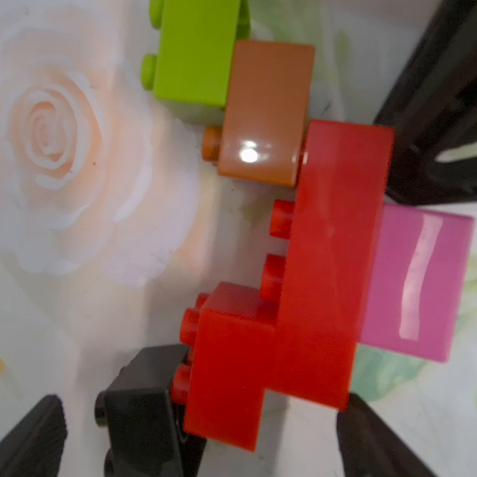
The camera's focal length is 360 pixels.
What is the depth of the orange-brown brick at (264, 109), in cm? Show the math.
Physical size ≈ 2.0 cm
Edges: (226, 104), (305, 116)
Size in pixels = sqrt((305 - 226)^2 + (116 - 104)^2) = 80 px
Distance = focal length * physical size / size in pixels = 360 * 2.0 / 80 = 9.0 cm
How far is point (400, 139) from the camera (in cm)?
8.9
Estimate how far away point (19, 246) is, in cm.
14.1
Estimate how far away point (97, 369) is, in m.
0.137
